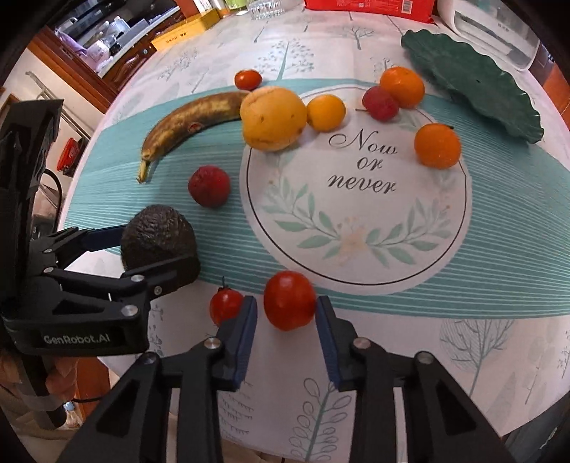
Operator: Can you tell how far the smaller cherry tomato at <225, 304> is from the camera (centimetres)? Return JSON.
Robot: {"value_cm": 13.4}
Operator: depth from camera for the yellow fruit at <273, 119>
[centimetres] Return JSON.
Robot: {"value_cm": 13.4}
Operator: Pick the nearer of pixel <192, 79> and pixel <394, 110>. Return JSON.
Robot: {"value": "pixel <394, 110>"}
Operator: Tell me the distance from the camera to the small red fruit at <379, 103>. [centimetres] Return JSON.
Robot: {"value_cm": 14.2}
